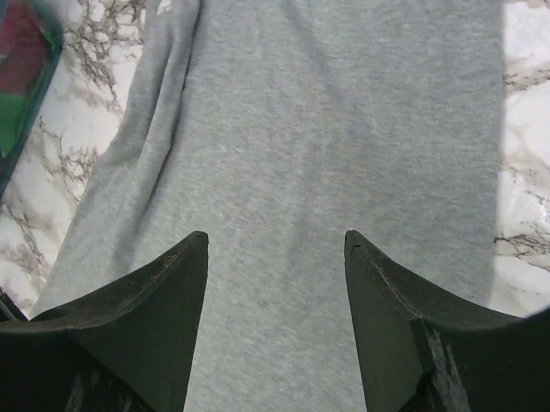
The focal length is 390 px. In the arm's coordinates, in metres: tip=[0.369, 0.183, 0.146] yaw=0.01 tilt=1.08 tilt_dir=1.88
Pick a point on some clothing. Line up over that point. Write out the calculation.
Clothing: at (318, 90)
Spot straight below the gripper: (375, 238)
Offset right in the picture ≈ -0.037 m
Offset up in the picture ≈ 0.108 m
Picture right, in the arm's axes = (cos(yaw), sin(yaw)) = (cos(0.01), sin(0.01)) = (1.000, 0.010)
Picture up, in the arm's axes = (-sin(yaw), cos(yaw)) = (-0.010, 1.000)
Move = offset right * picture right + offset up * picture up = -0.037 * (1.000, 0.010) + 0.108 * (-0.010, 1.000) = (-0.038, 0.108) m
Target = tip + move = (0.369, 0.183) + (-0.038, 0.108) = (0.331, 0.291) m
Distance to move = sqrt((-0.038)^2 + 0.108^2) = 0.114 m
Lined up before the move (within 0.02 m)? 0.114 >= 0.02, so no
